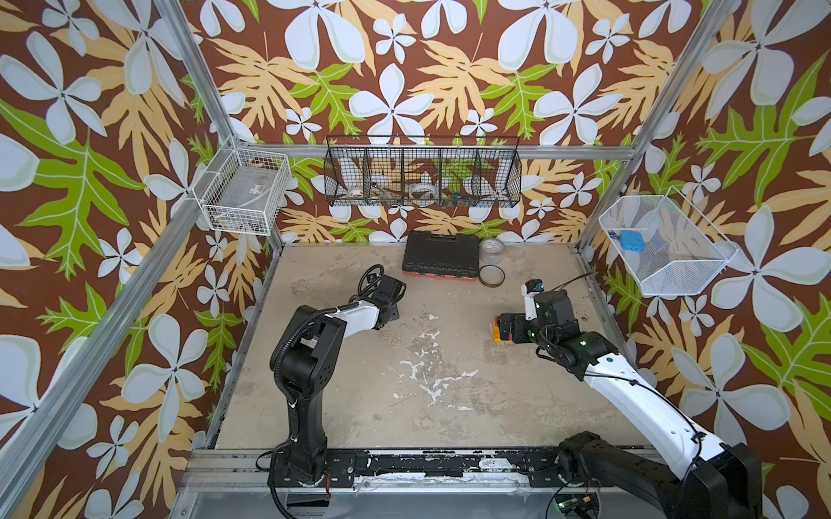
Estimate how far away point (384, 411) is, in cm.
84.3
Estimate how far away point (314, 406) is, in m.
0.593
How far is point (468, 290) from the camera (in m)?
1.088
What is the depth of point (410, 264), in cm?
109.9
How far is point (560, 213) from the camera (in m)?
1.157
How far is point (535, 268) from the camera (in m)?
1.160
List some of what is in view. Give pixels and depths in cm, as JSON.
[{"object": "brown tape roll", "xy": [489, 276], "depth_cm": 112.3}, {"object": "black tool case", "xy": [456, 257], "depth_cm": 113.7}, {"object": "clear glass jar", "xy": [491, 251], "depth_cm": 120.7}, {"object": "blue object in basket", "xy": [629, 240], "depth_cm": 87.5}]
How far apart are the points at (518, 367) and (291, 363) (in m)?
0.656
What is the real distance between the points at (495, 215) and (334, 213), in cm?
59.0
